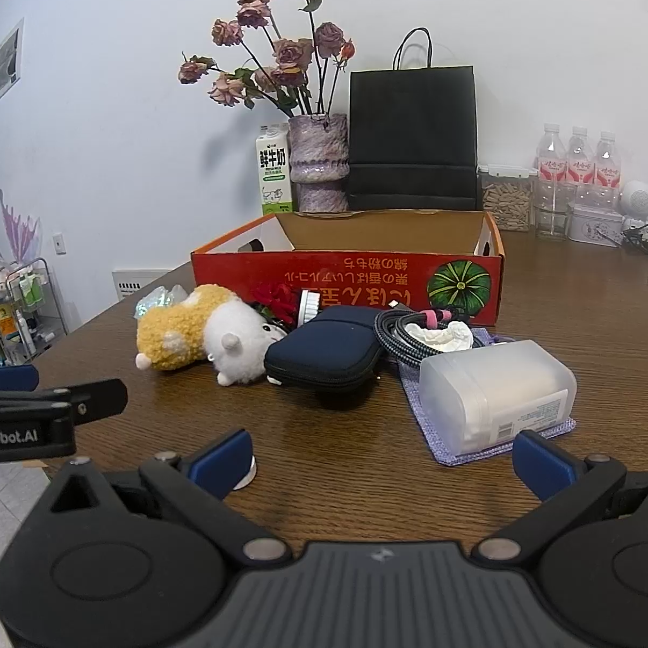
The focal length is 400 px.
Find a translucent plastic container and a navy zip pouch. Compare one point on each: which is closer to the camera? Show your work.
Translucent plastic container: pixel (496, 393), depth ≈ 22.0 cm
Navy zip pouch: pixel (324, 350), depth ≈ 26.6 cm
Comparison: 22.0 < 26.6
Closer to the camera: translucent plastic container
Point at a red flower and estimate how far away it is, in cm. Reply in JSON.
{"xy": [275, 296], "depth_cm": 35.6}
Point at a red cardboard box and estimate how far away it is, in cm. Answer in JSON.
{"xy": [329, 277], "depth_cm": 38.6}
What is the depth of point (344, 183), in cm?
82.6
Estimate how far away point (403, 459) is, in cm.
23.7
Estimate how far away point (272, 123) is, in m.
0.869
